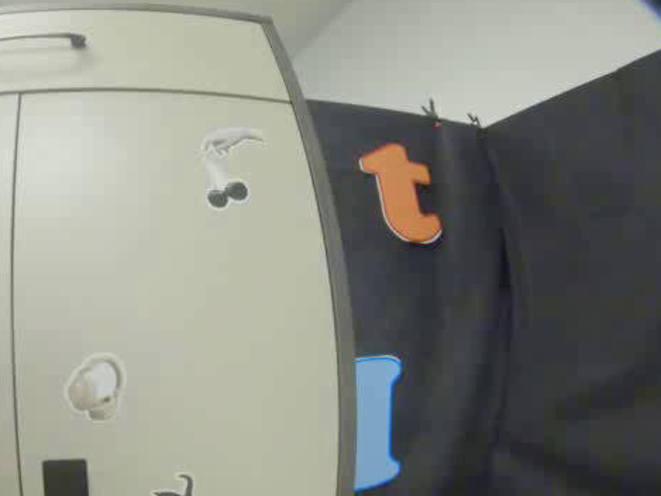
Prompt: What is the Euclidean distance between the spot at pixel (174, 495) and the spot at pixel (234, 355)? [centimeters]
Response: 12.8 cm

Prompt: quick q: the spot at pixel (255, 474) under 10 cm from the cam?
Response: Nope

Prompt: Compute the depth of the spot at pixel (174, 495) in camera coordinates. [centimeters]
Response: 26.4 cm

